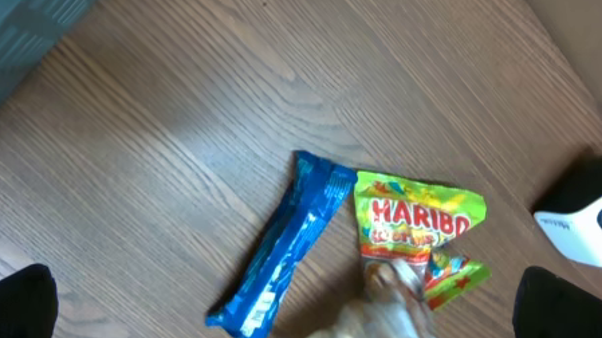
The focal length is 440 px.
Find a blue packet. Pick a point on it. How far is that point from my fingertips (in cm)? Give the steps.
Where the fingertips would meet: pixel (275, 291), depth ≈ 9.5 cm
Blue packet: pixel (323, 183), depth ≈ 39.0 cm
Forward = object depth − fingertip depth = 39.0 − 9.5 = 29.5 cm
Right of the fingertips ≈ 4.0 cm
Down from the fingertips ≈ 0.7 cm
Distance = √(forward² + right² + down²) = √(29.5² + 4.0² + 0.7²) = 29.8 cm
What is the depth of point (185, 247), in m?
0.410
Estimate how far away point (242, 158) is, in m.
0.416
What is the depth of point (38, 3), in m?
0.215
